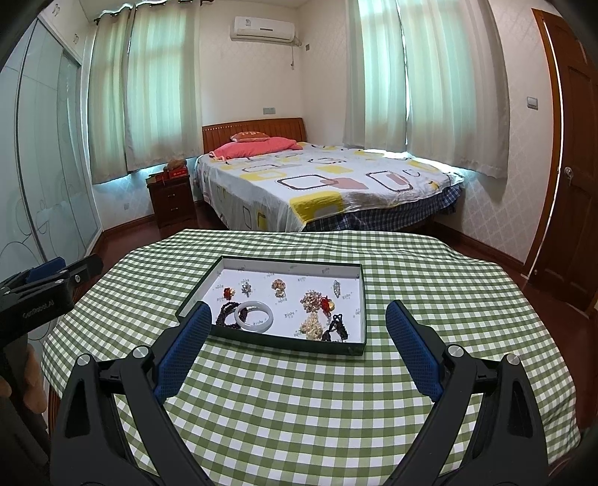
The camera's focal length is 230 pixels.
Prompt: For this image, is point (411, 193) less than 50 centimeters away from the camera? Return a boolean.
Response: false

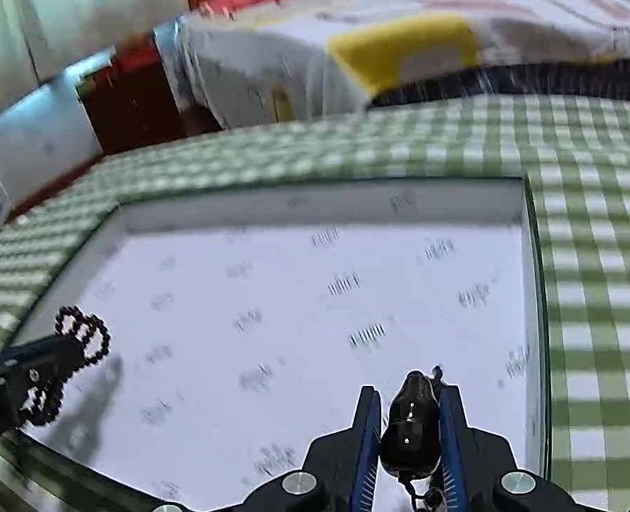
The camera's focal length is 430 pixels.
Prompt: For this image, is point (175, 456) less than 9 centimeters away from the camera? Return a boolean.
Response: false

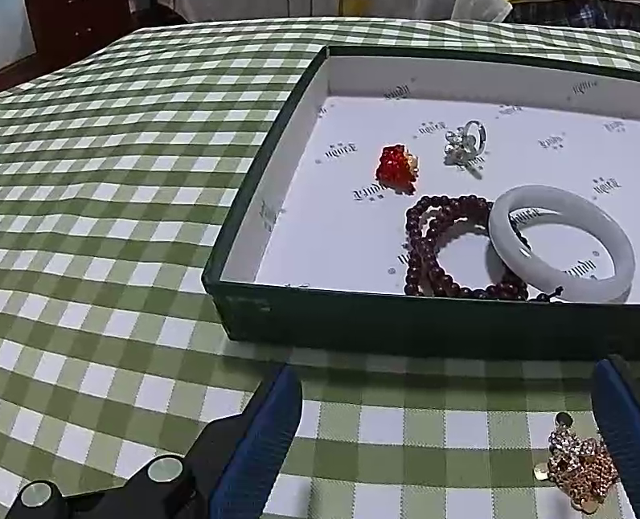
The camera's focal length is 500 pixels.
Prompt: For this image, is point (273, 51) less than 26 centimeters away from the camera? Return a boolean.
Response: false

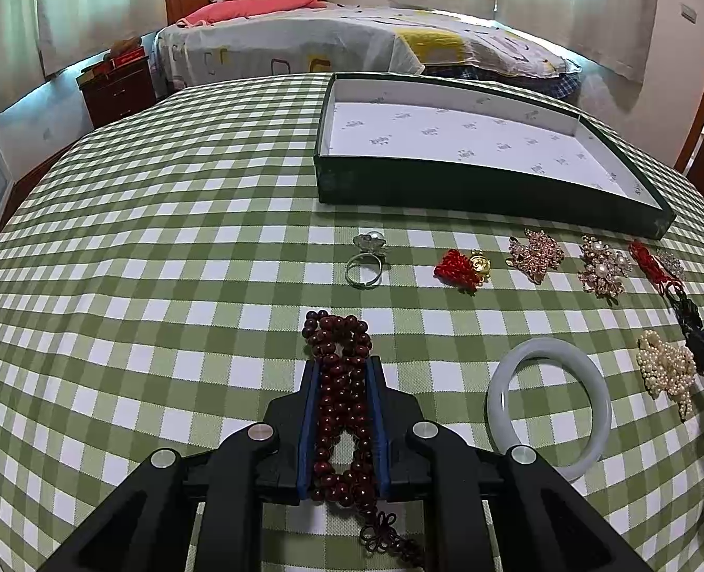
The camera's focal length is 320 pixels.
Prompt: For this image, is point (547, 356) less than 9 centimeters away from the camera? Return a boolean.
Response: false

